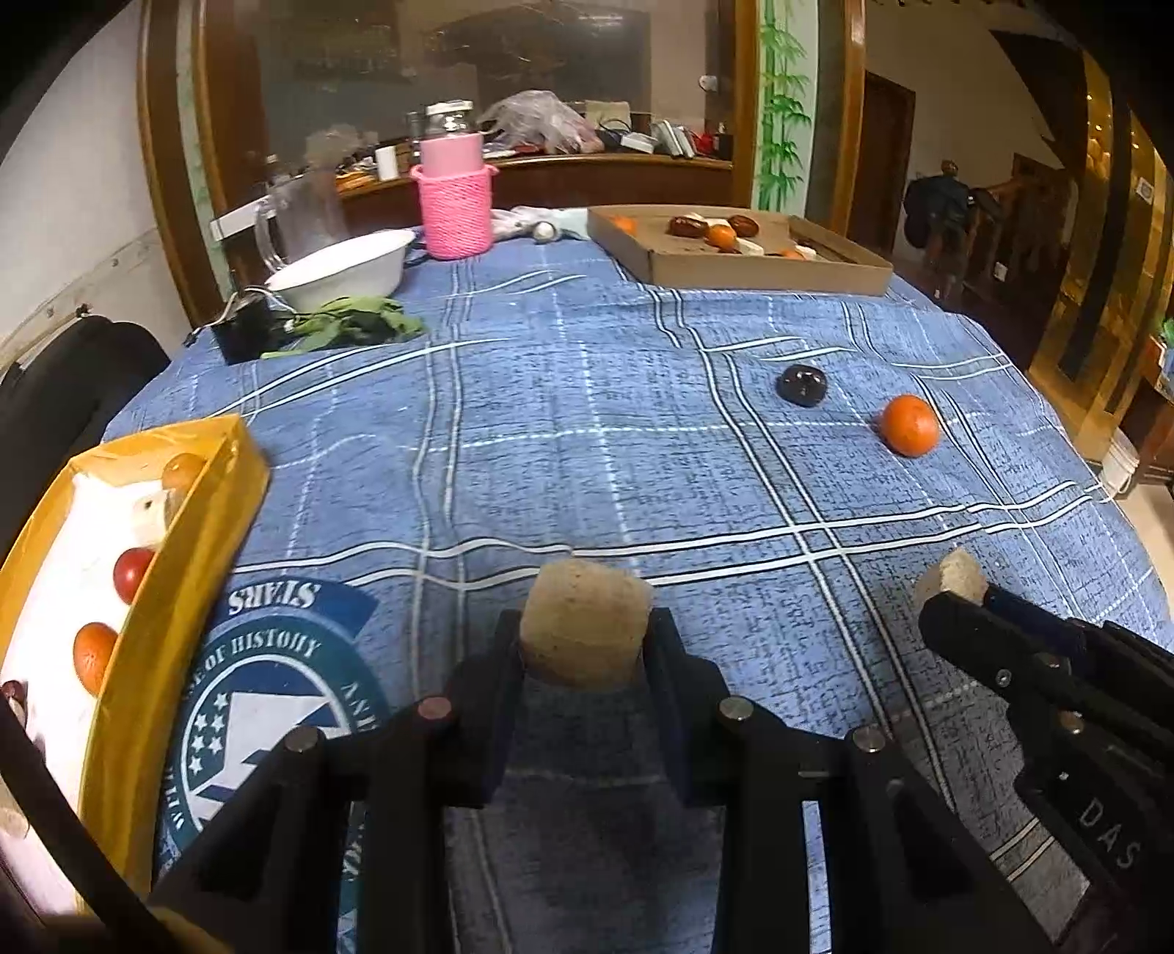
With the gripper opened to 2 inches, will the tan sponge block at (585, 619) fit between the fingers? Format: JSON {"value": true}
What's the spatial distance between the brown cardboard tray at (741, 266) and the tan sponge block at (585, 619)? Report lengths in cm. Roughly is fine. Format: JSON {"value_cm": 35}
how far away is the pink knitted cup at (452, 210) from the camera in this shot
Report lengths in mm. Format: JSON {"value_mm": 383}
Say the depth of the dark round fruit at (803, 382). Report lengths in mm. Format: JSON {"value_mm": 222}
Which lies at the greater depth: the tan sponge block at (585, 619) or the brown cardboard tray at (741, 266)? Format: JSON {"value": "brown cardboard tray"}
